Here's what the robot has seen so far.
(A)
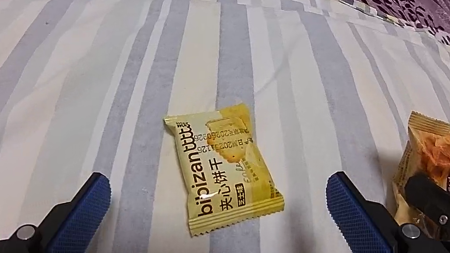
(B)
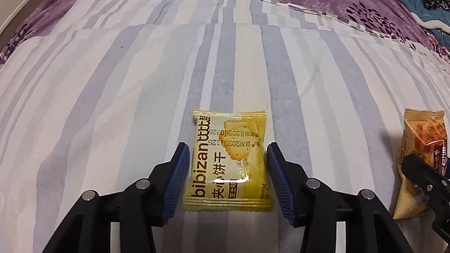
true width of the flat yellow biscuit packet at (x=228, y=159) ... 0.043 m
